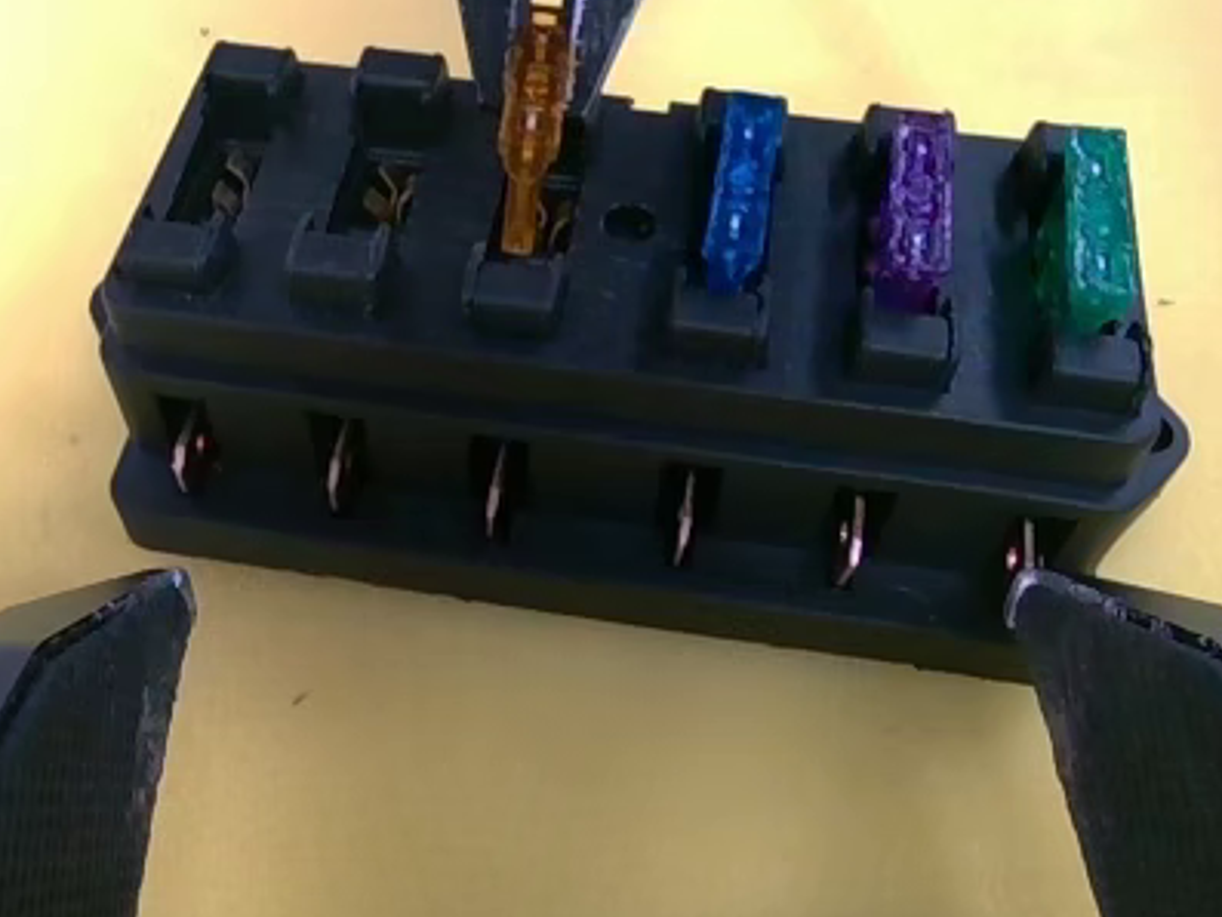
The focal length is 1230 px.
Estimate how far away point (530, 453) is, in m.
0.114
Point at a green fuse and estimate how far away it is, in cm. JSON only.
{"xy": [1085, 241], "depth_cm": 10.6}
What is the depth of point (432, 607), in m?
0.125
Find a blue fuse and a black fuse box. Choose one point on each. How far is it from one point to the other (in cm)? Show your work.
Blue fuse: pixel (755, 118), depth ≈ 11.3 cm
Black fuse box: pixel (367, 395), depth ≈ 11.2 cm
Difference in the image plane ≈ 4.4 cm
Depth difference = 11.3 - 11.2 = 0.1 cm
Straight-line distance = √(difference in the image plane² + depth difference²) = √(4.4² + 0.1²) = 4.4 cm
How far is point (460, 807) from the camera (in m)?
0.113
